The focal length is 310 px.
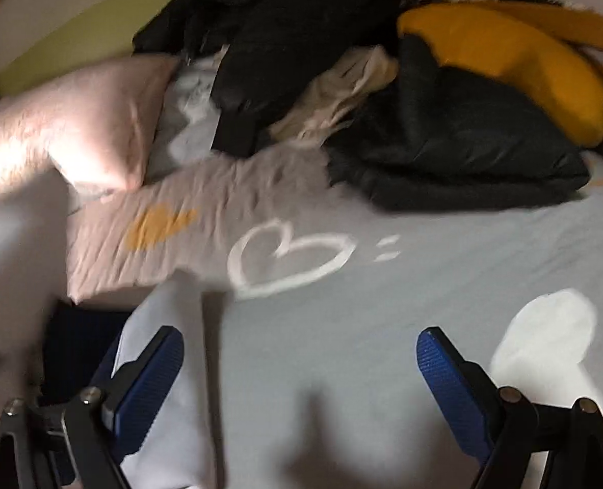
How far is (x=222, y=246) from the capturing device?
36.4 centimetres

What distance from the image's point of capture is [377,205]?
0.308 metres

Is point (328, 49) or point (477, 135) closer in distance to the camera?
point (477, 135)

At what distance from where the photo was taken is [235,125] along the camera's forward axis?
21.39 inches

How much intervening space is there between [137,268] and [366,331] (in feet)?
1.028

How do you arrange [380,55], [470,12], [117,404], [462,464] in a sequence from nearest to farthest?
[117,404], [462,464], [470,12], [380,55]

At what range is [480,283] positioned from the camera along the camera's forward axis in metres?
0.217

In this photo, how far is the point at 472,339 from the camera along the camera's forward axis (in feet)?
0.597

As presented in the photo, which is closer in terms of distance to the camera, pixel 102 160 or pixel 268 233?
pixel 268 233

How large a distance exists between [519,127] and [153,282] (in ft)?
1.438

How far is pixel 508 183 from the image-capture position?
9.98 inches

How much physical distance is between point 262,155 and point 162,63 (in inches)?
16.80

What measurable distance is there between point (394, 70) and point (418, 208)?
490mm

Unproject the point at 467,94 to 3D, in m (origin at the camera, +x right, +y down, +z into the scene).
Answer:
(0.177, -0.159, 0.270)

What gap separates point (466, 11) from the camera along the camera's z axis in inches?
16.77

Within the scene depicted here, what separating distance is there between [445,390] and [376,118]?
30.2 centimetres

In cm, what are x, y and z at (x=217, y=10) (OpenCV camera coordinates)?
(-21.3, -59.4, 60.7)

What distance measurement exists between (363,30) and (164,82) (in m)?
0.497

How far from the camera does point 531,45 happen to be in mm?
309

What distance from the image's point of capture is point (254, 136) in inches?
21.61

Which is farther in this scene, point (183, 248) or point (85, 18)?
point (85, 18)

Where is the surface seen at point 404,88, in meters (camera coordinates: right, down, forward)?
(0.100, -0.151, 0.264)

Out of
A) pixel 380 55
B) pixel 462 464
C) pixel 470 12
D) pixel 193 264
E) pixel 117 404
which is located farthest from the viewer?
pixel 380 55
